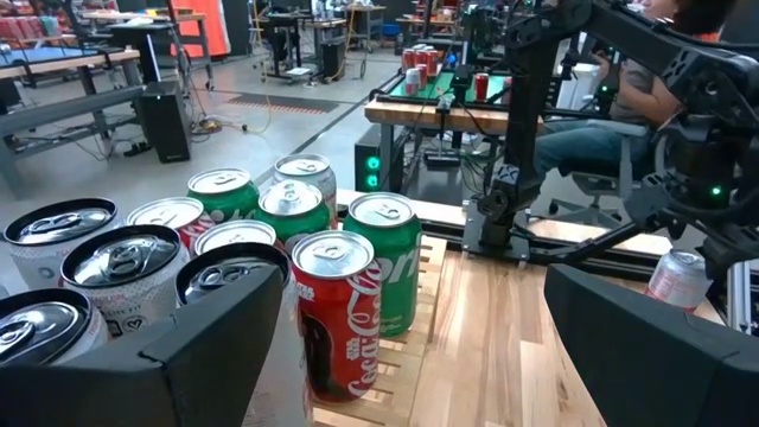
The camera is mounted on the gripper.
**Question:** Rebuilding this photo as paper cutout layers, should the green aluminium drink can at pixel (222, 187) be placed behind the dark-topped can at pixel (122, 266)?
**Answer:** Yes

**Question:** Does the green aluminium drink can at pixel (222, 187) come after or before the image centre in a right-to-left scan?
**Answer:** After

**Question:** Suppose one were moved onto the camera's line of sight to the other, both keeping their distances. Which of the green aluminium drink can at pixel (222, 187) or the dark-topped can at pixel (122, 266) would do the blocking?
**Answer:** The dark-topped can

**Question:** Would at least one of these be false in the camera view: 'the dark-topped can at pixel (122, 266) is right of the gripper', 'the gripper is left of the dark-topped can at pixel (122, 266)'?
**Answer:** Yes

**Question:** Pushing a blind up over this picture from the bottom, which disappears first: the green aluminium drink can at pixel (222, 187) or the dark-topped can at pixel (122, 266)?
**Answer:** The dark-topped can

